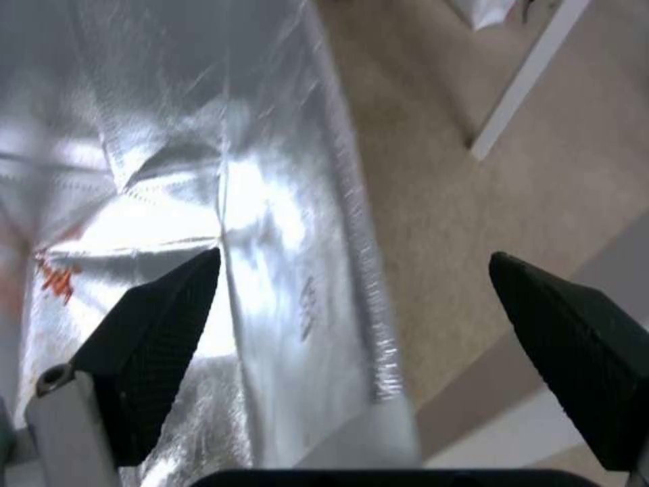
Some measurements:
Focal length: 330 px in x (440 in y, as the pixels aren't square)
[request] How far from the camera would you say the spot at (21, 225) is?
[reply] Roughly 30.7 cm.
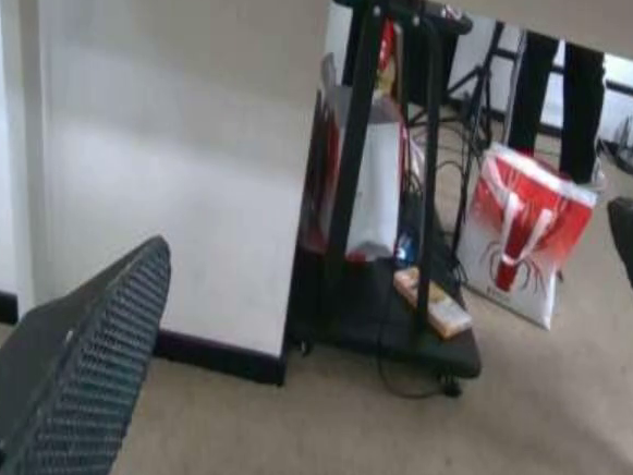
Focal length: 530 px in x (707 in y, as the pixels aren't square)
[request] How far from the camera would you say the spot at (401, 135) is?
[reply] Roughly 113.2 cm.
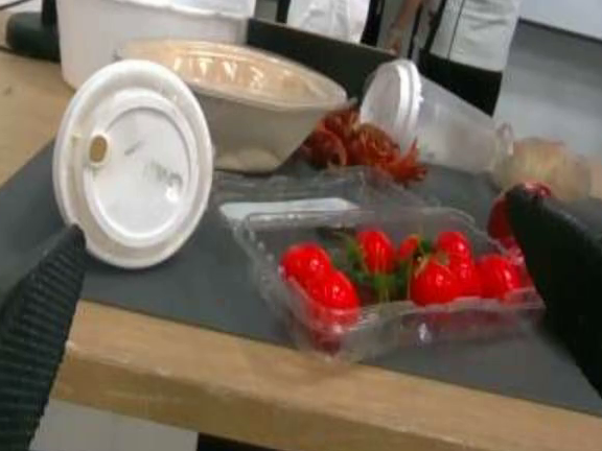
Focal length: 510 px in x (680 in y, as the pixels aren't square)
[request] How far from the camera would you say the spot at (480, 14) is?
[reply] Roughly 197.4 cm.
